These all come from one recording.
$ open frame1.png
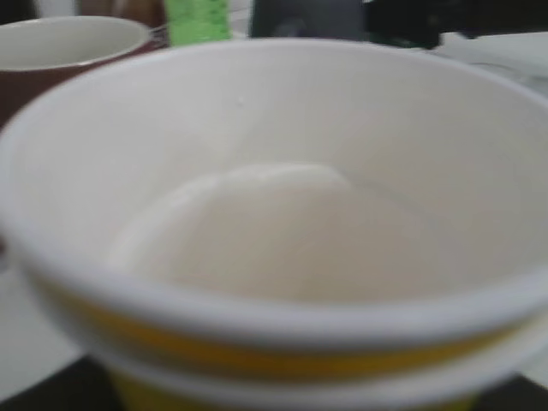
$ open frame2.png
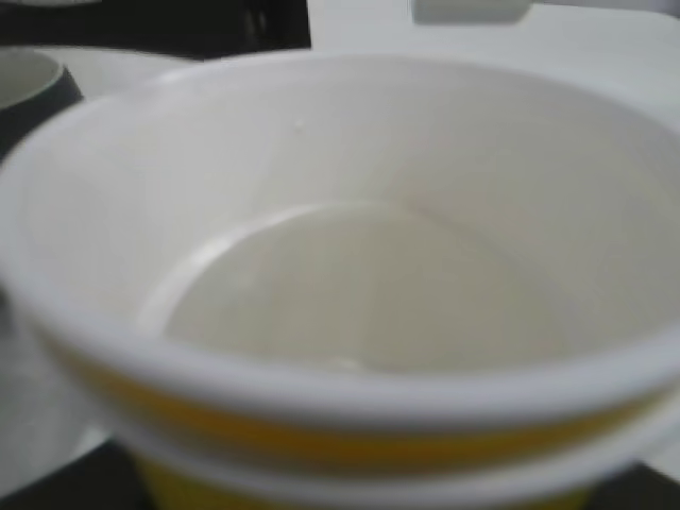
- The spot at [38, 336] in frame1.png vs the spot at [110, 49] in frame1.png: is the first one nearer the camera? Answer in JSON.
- {"value": true}
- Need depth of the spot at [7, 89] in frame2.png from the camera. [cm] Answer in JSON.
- {"value_cm": 24.4}
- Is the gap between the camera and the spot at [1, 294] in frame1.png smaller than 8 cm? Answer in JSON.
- {"value": false}
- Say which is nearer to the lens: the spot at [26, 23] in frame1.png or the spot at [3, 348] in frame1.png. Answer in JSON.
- {"value": "spot at [3, 348] in frame1.png"}
